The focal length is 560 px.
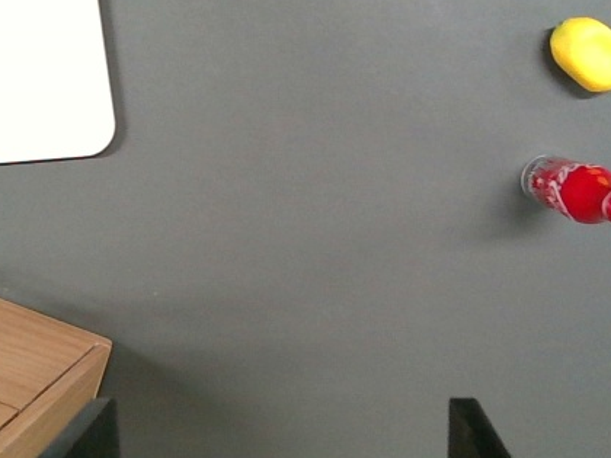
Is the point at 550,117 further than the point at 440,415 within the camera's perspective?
No

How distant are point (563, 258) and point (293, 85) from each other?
0.347 m

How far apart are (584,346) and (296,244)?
0.343 metres

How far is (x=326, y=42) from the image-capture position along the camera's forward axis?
1.870ft

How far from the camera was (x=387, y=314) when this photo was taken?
625mm

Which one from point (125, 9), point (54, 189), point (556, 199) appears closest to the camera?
point (556, 199)

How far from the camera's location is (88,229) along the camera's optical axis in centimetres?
61.7

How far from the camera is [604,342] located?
0.623 meters

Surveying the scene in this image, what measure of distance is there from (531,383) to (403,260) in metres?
0.207

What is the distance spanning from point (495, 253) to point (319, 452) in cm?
30.8

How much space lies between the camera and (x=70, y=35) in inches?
22.66

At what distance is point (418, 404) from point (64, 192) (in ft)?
1.512

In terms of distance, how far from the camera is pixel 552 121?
578 mm

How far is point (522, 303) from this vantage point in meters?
0.617

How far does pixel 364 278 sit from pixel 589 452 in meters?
0.339

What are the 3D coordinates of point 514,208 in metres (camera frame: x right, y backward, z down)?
(0.224, -0.597, -0.022)

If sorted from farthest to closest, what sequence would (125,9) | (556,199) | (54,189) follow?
(54,189)
(125,9)
(556,199)

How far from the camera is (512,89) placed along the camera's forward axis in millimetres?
573

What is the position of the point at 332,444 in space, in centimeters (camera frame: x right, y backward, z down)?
(3.2, -65.8, 25.1)

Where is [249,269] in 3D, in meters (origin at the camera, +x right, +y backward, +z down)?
(-0.061, -0.620, 0.045)

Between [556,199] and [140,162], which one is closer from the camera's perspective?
[556,199]

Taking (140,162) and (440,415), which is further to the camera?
(440,415)

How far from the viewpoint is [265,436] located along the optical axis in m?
0.659
